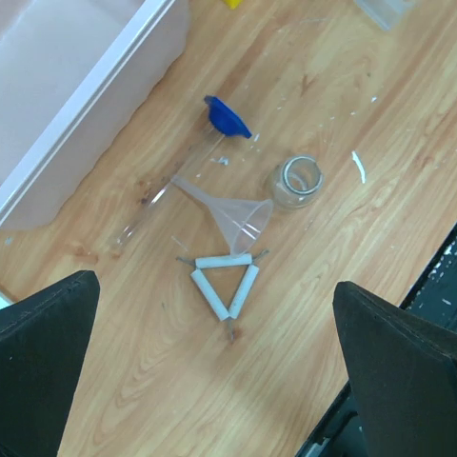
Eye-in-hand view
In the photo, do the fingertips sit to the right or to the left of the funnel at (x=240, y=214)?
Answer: left
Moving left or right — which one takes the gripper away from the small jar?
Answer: left
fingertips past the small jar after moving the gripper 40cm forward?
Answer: Yes.
